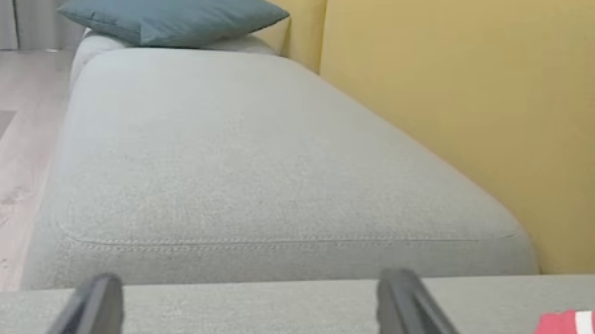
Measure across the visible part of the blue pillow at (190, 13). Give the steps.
True span ≈ 64.4 cm
Opposite edges: (60, 13), (286, 13)
Span in pixels = 286 - 60 = 226 px
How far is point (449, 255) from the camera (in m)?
0.694
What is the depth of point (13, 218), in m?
1.477
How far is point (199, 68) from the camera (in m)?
1.360
